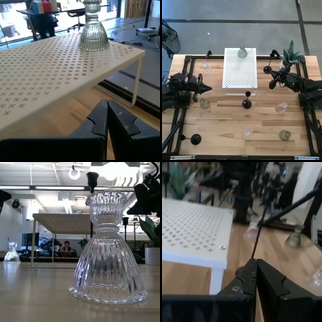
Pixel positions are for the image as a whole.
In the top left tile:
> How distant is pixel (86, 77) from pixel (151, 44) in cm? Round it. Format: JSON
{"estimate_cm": 321}
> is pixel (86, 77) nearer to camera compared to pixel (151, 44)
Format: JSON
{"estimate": true}
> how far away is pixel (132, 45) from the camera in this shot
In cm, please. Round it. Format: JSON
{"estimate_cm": 298}
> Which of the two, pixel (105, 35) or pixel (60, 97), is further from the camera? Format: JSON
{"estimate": "pixel (105, 35)"}
